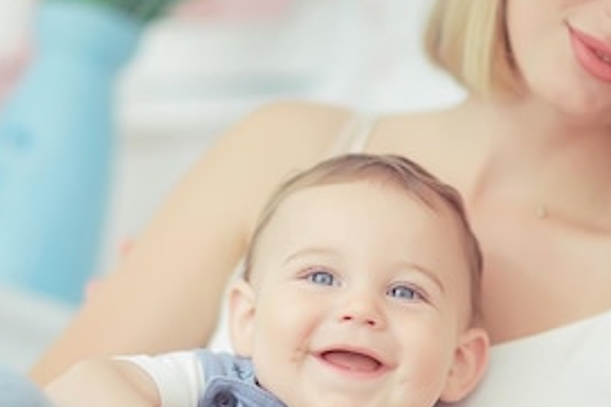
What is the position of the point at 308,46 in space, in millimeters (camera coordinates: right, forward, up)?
(5, 2281, 223)

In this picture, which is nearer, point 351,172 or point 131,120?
point 351,172

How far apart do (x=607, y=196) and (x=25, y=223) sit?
3.04ft

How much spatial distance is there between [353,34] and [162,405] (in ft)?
3.76

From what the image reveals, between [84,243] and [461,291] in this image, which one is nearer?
[461,291]

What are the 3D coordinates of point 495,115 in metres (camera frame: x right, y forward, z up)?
(0.17, 1.45, 0.08)

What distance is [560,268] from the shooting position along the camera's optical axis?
134 cm

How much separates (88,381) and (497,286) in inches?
15.4

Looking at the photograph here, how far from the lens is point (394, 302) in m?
1.14

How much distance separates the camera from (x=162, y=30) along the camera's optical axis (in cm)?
244

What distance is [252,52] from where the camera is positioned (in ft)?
7.67

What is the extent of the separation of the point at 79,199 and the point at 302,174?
913 mm

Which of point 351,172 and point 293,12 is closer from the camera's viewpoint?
point 351,172

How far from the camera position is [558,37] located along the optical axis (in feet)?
4.34

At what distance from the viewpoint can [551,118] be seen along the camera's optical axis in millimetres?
1425

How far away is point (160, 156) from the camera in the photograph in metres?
2.41

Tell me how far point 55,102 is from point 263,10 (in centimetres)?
36

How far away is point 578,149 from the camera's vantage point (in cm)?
142

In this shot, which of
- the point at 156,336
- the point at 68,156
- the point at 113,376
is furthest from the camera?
the point at 68,156

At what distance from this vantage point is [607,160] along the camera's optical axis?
1.42 m

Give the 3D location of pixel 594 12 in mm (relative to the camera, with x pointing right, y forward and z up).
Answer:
(235, 1295, 155)

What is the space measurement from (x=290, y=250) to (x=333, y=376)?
0.34ft

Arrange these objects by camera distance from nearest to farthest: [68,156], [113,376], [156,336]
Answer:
[113,376] < [156,336] < [68,156]
